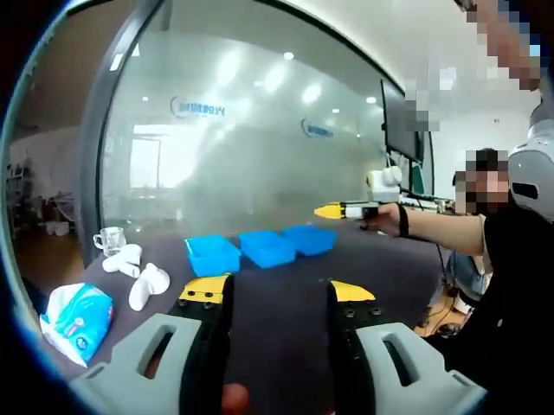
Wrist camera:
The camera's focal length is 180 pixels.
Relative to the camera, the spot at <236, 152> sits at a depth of 74 centimeters.
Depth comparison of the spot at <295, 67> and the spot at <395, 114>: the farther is the spot at <295, 67>.
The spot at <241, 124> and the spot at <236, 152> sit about 13 centimeters from each other.
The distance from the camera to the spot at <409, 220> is 32 centimeters.
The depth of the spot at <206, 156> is 67 centimeters.
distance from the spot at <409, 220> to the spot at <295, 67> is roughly 98 centimeters
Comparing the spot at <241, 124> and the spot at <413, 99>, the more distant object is the spot at <413, 99>.
